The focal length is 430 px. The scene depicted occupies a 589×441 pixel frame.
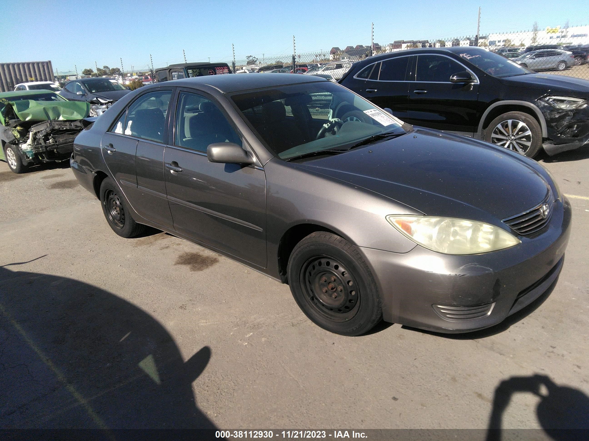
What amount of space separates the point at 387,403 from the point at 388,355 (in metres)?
0.40

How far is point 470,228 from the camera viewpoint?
2.40 m

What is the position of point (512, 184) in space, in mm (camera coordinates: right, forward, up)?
(1420, 2822, 232)

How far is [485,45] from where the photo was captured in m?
25.5

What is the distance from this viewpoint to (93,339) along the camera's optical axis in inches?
123

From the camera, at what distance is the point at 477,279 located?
7.63 feet

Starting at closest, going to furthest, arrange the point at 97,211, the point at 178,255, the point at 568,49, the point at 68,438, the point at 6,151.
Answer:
the point at 68,438, the point at 178,255, the point at 97,211, the point at 6,151, the point at 568,49

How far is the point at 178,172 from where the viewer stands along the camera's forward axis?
3619 mm

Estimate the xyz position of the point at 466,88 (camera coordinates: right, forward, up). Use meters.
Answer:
(2.59, 6.51, 2.00)

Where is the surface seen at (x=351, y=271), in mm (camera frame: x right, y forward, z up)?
(348, 2633, -311)

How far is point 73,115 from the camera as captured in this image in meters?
8.73

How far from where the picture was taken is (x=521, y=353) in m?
2.60

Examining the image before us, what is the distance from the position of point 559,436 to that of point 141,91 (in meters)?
4.33

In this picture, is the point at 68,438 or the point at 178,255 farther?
the point at 178,255

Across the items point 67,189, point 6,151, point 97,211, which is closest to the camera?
point 97,211

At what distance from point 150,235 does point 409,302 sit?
3465 mm

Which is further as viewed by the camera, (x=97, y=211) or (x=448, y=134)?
(x=97, y=211)

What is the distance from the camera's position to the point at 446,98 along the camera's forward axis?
671cm

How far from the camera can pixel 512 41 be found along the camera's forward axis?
44.2m

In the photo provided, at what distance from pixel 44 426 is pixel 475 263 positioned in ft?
8.23

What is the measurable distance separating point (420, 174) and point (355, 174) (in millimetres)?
427

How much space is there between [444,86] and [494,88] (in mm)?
737

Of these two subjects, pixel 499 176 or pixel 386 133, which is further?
pixel 386 133
